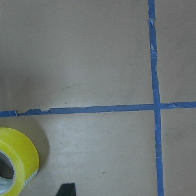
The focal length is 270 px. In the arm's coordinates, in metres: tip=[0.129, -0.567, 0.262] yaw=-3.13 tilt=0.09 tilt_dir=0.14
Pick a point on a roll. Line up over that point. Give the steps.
Roll: at (22, 151)
Where the gripper would land: (159, 111)
Error right in the picture ~ -0.211 m
Error up in the picture ~ -0.057 m
Picture right, in the arm's axes = (cos(yaw), sin(yaw)) = (cos(-3.13), sin(-3.13)) = (-1.000, -0.012)
Picture up, in the arm's axes = (-sin(yaw), cos(yaw)) = (0.012, -1.000)
Move = error right * picture right + error up * picture up = -0.211 * (-1.000, -0.012) + (-0.057) * (0.012, -1.000) = (0.210, 0.060) m
New position = tip + move = (0.129, -0.567) + (0.210, 0.060) = (0.339, -0.507) m
Length of the move = sqrt(0.210**2 + 0.060**2) = 0.218 m
Already lined up (within 0.02 m)? 0.218 >= 0.02, so no
